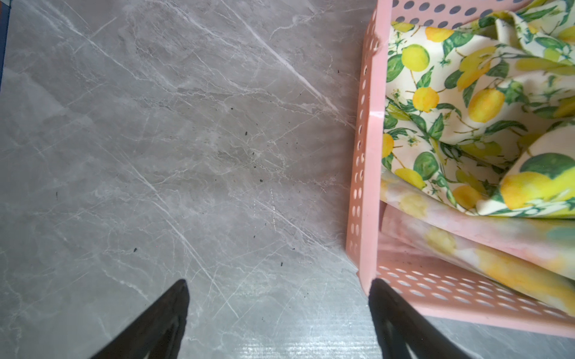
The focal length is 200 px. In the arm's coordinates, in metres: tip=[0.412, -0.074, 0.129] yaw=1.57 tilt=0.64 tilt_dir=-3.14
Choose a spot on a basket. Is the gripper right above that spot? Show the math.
Basket: at (446, 292)
Going straight down, the gripper lands at: (283, 248)
Error right in the picture ≈ 0.125 m
Error up in the picture ≈ -0.023 m
Picture right, in the arm's axes = (cos(yaw), sin(yaw)) = (cos(1.57), sin(1.57)) = (0.001, 1.000)
Picture up, in the arm's axes = (-sin(yaw), cos(yaw)) = (-1.000, 0.001)
Move = error right × picture right + error up × picture up = 0.125 × (0.001, 1.000) + (-0.023) × (-1.000, 0.001) = (0.023, 0.125) m
New position = tip + move = (0.412, -0.074) + (0.023, 0.125) = (0.435, 0.051) m
Length of the move = √(0.023² + 0.125²) = 0.127 m
Lined up (within 0.02 m)? 0.127 ≥ 0.02, so no
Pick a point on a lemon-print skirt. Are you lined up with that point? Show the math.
Lemon-print skirt: at (480, 122)
Going straight down, the gripper lands at: (283, 248)
Error right in the picture ≈ 0.185 m
Error up in the picture ≈ 0.110 m
Picture right, in the arm's axes = (cos(yaw), sin(yaw)) = (cos(1.57), sin(1.57)) = (0.001, 1.000)
Picture up, in the arm's axes = (-sin(yaw), cos(yaw)) = (-1.000, 0.001)
Move = error right × picture right + error up × picture up = 0.185 × (0.001, 1.000) + 0.110 × (-1.000, 0.001) = (-0.110, 0.185) m
New position = tip + move = (0.412, -0.074) + (-0.110, 0.185) = (0.302, 0.111) m
Length of the move = √((-0.110)² + 0.185²) = 0.215 m
Lined up (within 0.02 m)? 0.215 ≥ 0.02, so no
